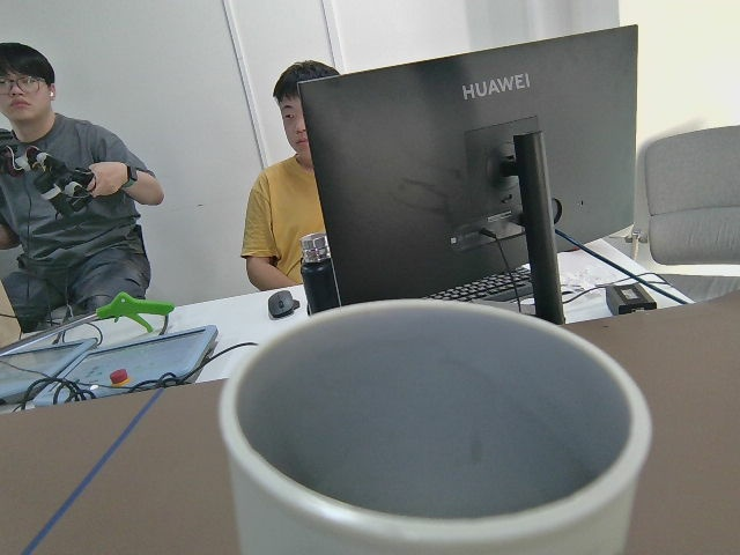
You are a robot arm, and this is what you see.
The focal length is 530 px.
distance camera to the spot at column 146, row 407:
684 mm
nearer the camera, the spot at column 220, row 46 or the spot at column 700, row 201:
the spot at column 700, row 201
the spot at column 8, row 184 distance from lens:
1728 mm
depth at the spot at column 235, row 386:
110 mm
